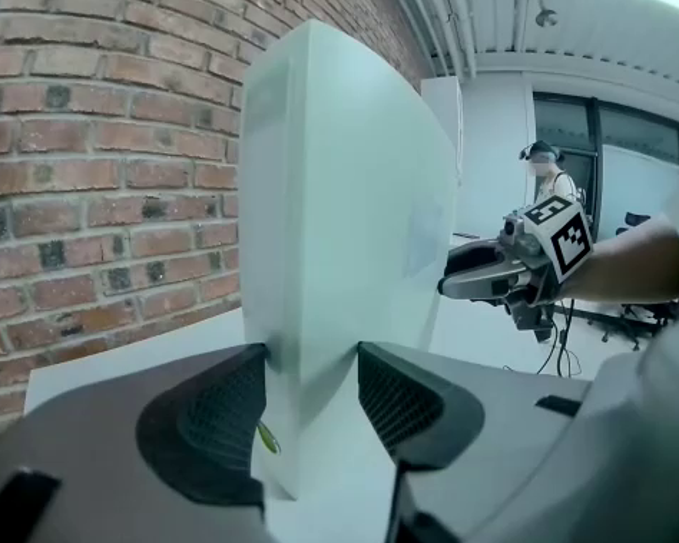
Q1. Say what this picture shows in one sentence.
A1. A gripper's two dark-padded jaws are around a tall, pale, flat-sided object on a white surface, with a brick wall behind it.

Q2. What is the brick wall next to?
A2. The brick wall is next to the tall pale object, on its left.

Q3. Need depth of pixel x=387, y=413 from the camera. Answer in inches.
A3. 3.3 in

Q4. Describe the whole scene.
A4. A tall pale object stands on a white surface between the jaws of a gripper, beside a red-brown brick wall. On the right, an arm reaches in with a second gripper that carries black-and-white square markers. Behind it is a white room with dark-framed windows, a person wearing headgear and some dark chairs.

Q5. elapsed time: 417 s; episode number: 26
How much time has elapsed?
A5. 417 s

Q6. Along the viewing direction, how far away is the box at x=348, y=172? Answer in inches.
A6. 3.5 in

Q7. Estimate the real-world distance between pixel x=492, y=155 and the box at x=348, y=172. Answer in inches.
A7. 109.1 in

